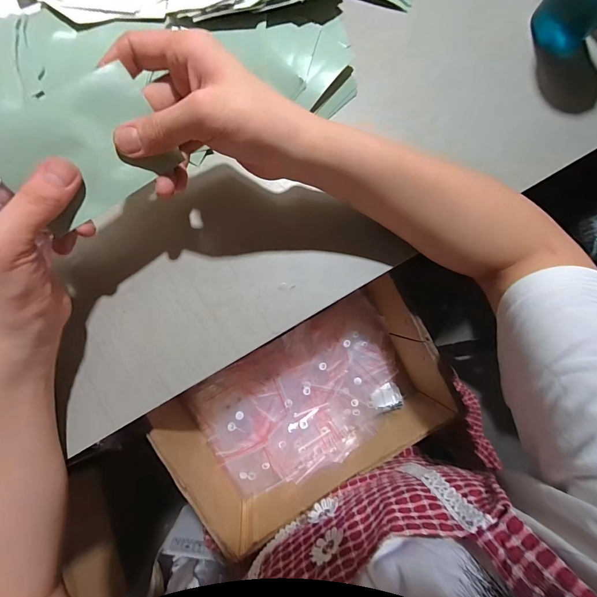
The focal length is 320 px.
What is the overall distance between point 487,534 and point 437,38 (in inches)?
17.36

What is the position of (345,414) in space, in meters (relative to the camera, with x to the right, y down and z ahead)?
(0.065, 0.160, 0.443)

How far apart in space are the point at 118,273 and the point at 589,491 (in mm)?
358

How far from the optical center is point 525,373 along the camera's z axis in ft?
0.761

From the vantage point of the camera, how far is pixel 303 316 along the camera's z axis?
0.300 metres

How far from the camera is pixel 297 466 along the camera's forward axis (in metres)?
0.429

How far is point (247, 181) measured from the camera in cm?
30.6

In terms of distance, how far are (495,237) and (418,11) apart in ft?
0.863

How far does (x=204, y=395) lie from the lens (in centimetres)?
40.9

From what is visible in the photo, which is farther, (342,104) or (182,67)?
(342,104)

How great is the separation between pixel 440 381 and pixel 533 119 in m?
0.298

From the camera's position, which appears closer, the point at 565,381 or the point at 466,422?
the point at 565,381

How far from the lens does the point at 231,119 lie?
19.5cm

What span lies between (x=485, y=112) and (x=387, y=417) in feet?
1.216

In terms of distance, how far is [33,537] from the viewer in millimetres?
233

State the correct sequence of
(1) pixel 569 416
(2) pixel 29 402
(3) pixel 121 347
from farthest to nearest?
(3) pixel 121 347 → (2) pixel 29 402 → (1) pixel 569 416

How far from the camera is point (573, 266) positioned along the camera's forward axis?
0.802 ft

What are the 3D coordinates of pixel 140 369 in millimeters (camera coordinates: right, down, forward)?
(-138, 63, 283)

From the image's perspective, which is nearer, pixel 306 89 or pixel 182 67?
pixel 182 67

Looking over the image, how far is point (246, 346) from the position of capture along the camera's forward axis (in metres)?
0.294

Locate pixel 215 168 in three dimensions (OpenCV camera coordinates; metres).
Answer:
(-0.079, -0.122, 0.304)

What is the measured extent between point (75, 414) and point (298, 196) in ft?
0.904

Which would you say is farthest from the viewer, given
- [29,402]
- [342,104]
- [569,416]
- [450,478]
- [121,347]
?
[342,104]
